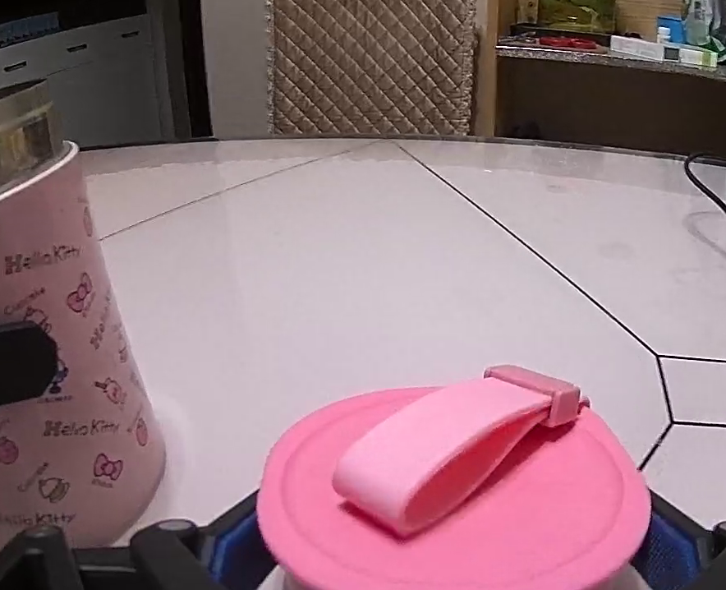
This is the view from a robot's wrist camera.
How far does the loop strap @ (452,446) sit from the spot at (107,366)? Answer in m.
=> 0.105 m
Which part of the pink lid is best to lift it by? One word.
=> Strap
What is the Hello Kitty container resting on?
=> The Hello Kitty container is on the white table.
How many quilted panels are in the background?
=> There is one quilted panel in the background.
